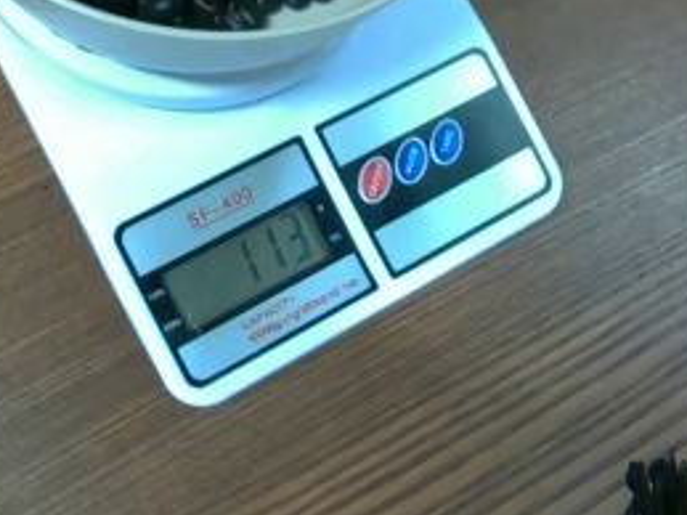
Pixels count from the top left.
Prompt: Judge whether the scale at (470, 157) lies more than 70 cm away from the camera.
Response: No.

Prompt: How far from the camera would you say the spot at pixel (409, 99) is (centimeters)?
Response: 28.9

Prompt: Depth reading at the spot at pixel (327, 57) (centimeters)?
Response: 28.2

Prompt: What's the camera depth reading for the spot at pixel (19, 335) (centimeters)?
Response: 26.7

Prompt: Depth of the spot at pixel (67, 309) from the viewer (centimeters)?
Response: 27.2

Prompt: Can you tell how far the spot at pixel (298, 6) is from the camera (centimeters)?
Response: 26.1

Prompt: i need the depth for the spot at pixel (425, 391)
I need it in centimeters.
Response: 29.6

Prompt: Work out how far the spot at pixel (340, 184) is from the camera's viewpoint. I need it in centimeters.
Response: 28.1

